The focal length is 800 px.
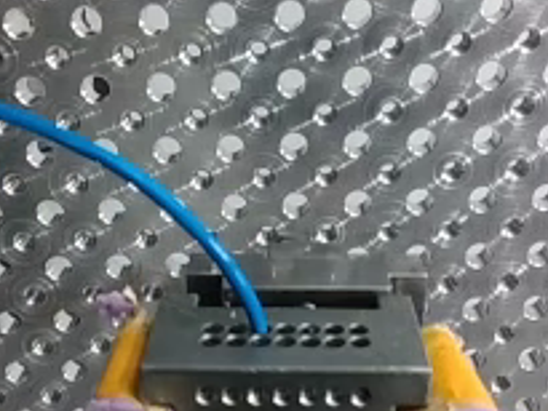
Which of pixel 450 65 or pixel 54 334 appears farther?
pixel 54 334

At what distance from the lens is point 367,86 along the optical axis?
0.805 ft

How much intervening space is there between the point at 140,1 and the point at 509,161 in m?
0.123

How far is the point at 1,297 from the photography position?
273mm

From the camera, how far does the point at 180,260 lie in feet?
0.878

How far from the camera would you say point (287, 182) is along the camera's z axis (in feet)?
0.842

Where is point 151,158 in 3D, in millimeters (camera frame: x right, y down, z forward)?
(-39, -15, 255)

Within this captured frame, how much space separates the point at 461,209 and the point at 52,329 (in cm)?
14.4

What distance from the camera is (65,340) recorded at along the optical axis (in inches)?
10.97

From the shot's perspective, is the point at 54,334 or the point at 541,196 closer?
the point at 541,196

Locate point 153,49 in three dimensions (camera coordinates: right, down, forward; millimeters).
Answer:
(-36, -47, 242)

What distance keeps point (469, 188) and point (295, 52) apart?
7.0 cm

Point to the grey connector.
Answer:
(282, 369)

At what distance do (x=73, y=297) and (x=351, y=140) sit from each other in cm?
10.8

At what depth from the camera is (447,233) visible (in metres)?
0.263

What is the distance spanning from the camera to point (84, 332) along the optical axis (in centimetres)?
27.7

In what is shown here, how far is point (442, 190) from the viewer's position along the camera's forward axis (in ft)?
0.842
